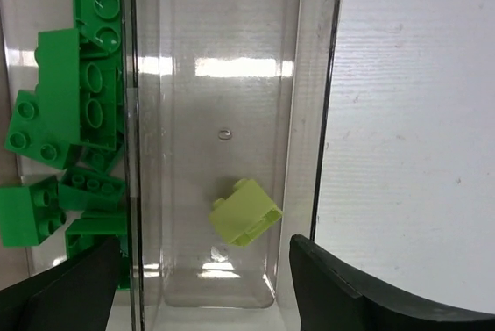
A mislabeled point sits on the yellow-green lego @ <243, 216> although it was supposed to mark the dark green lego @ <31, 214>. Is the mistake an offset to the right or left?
Right
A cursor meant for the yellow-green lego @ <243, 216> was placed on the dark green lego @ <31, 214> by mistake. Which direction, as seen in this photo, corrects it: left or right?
Right
